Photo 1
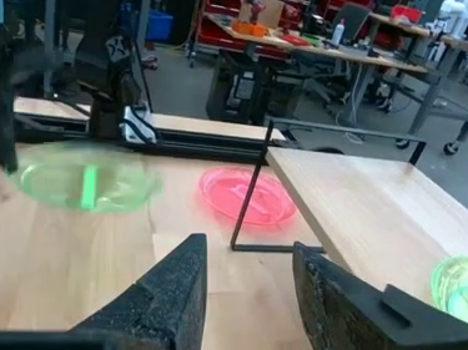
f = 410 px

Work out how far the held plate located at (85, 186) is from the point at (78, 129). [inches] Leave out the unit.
5.9

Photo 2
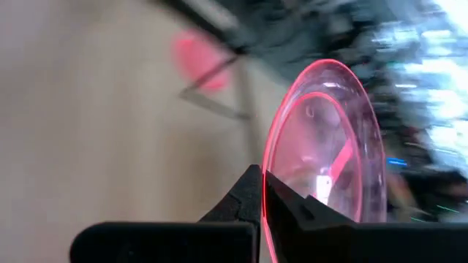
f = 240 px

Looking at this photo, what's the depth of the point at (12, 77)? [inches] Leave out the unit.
10.5

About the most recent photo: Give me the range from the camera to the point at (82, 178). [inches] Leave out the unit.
11.0

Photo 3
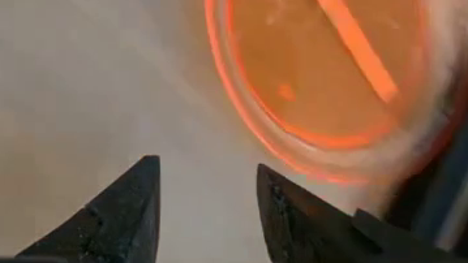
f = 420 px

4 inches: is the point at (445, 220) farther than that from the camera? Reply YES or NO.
YES

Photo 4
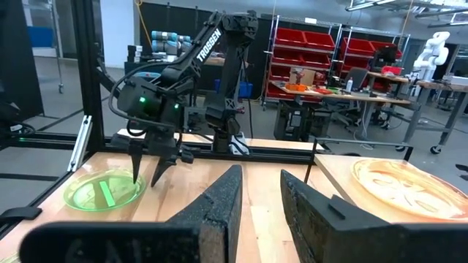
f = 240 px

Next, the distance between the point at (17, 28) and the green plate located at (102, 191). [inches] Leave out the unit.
122.8

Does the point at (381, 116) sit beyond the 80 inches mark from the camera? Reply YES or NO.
YES

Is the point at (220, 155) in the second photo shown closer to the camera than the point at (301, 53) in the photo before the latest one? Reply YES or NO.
NO

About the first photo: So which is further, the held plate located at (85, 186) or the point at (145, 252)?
held plate located at (85, 186)

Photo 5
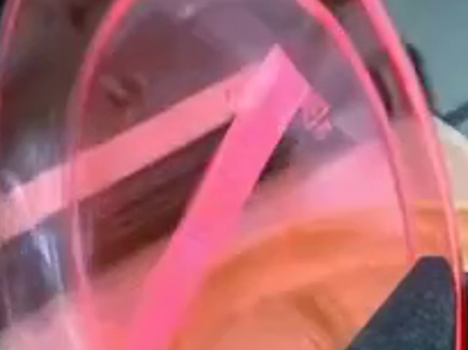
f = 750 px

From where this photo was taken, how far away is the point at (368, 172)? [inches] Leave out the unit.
5.0

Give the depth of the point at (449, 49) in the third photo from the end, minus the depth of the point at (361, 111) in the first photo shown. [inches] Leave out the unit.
-144.5

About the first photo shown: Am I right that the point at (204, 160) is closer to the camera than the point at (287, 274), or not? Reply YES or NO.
NO

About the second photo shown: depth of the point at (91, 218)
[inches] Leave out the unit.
10.7

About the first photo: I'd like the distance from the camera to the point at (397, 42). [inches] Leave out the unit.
146.9

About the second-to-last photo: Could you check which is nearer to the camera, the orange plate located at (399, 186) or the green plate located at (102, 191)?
orange plate

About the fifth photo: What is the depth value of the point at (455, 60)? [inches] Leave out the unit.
83.1

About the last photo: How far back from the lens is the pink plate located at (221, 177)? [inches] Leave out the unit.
6.3

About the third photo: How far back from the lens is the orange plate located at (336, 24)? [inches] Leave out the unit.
8.7

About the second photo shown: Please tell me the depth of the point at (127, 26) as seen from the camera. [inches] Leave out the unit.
17.2

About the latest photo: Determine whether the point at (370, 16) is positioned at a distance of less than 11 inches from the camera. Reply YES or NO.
YES

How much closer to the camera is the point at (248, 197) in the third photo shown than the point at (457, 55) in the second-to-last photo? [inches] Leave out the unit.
163.9

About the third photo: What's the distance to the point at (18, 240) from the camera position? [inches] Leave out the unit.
5.9

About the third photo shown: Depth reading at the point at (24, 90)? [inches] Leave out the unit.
5.7

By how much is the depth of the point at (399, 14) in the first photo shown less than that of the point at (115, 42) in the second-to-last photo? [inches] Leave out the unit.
40.2

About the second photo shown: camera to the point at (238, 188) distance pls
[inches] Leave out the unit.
3.2

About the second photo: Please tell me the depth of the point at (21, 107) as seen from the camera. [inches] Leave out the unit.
10.3

